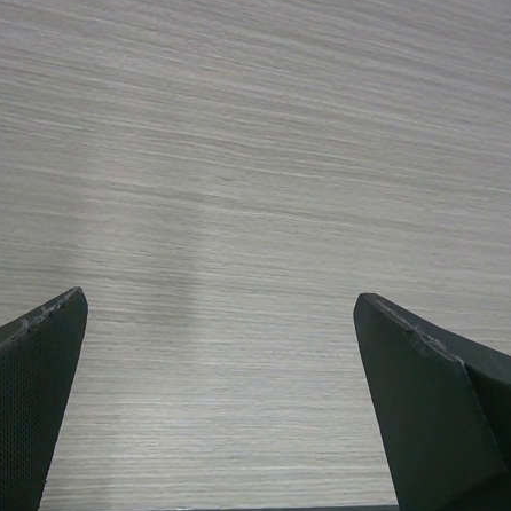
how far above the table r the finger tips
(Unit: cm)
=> 19
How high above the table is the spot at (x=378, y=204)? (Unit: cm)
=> 0
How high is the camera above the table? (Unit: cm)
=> 34
